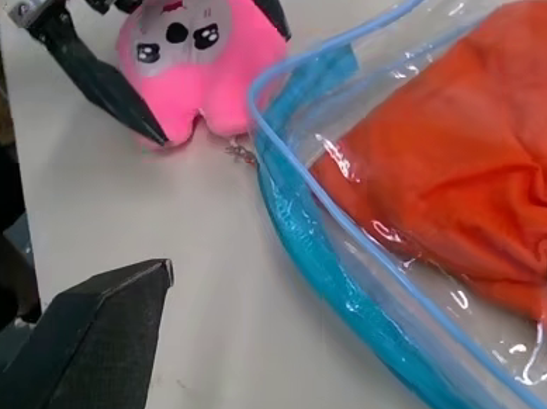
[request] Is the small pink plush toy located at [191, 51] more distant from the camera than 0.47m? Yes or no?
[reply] No.
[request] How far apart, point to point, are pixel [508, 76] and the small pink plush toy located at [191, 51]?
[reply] 0.157m.
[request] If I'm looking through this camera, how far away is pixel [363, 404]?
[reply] 0.182m.
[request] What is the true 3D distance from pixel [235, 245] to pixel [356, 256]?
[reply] 0.060m.
